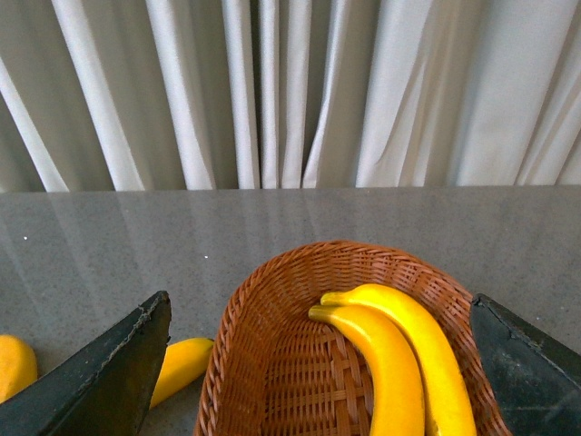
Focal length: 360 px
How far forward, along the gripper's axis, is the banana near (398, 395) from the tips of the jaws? Around 9.2 cm forward.
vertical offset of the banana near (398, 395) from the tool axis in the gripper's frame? Move 17.6 cm down.
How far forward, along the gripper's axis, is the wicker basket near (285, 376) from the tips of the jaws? Around 14.2 cm forward.
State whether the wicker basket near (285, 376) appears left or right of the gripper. Left.
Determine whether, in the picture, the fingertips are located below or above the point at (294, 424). The fingertips appear above the point at (294, 424) in the picture.
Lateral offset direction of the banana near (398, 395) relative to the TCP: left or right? My answer: right.
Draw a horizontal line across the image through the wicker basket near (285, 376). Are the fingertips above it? Yes.
